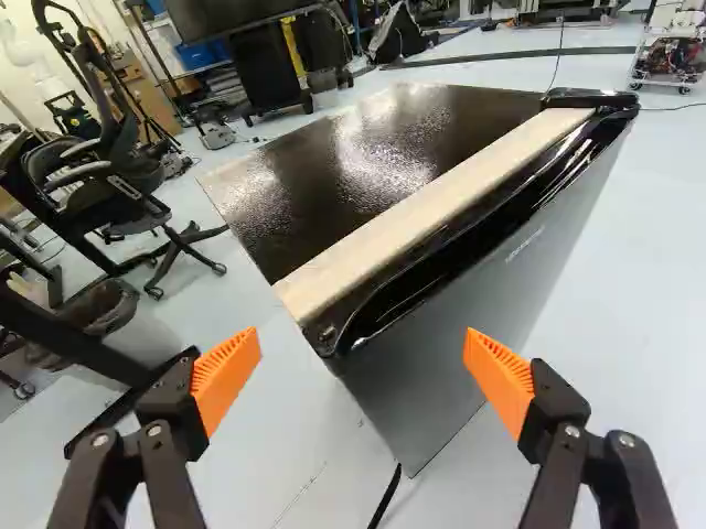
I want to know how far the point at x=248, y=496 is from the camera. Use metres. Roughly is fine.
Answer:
0.8 m.
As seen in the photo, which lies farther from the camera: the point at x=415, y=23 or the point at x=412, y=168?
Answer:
The point at x=415, y=23.
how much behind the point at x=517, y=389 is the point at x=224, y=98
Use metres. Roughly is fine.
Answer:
3.7 m.
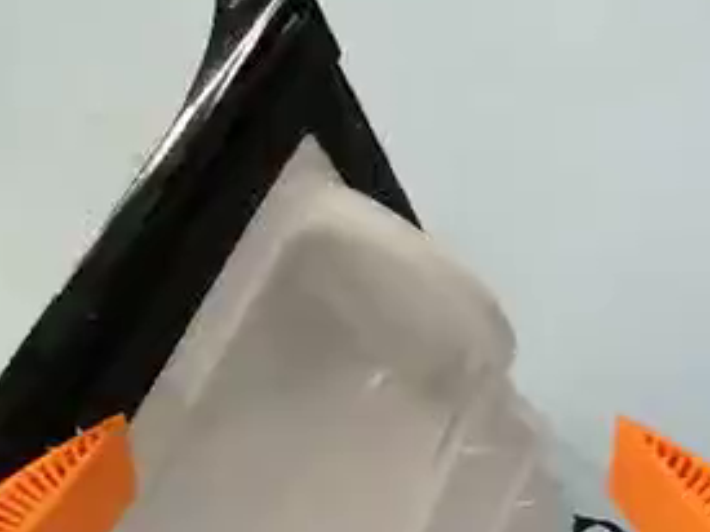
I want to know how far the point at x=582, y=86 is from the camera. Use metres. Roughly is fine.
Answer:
1.2 m.
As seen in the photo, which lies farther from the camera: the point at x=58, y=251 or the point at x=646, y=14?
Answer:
The point at x=58, y=251.
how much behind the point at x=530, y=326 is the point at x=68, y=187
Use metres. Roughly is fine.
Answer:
0.6 m.
